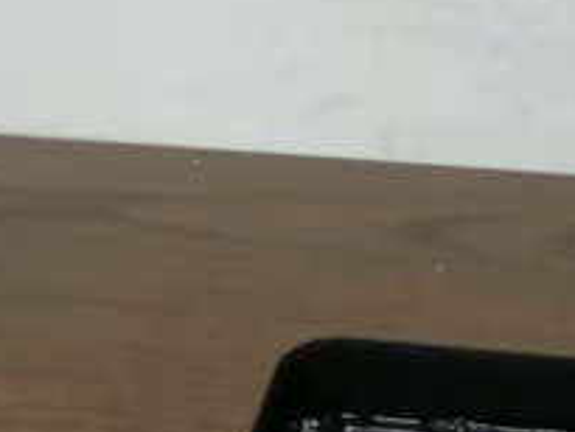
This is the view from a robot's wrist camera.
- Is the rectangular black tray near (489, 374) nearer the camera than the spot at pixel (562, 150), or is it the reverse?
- the rectangular black tray near (489, 374)
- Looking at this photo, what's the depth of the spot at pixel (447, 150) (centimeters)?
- 59.5 centimeters
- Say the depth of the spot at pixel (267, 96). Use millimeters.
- 608 millimeters
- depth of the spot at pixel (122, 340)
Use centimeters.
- 43.7 centimeters
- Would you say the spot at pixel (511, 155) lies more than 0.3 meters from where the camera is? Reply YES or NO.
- YES
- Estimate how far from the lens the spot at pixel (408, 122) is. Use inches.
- 23.3 inches
